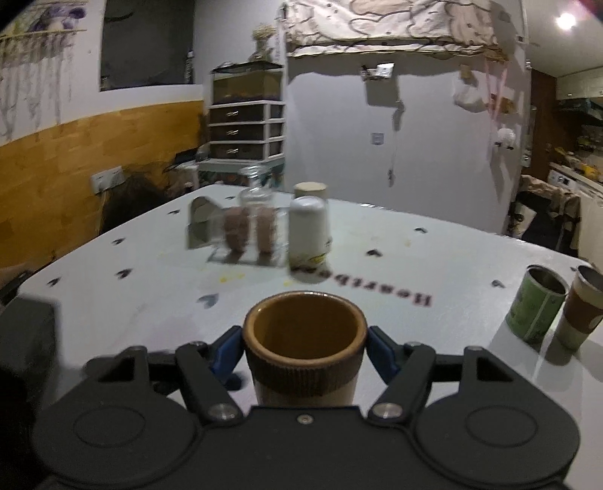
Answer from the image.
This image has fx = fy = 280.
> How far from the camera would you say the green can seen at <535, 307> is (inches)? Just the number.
10.4
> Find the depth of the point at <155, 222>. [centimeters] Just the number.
60.5
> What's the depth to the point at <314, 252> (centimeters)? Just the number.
43.2
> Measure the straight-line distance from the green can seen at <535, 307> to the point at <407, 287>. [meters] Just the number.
0.195
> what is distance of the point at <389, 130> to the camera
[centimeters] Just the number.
112.1
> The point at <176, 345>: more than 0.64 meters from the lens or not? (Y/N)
N.
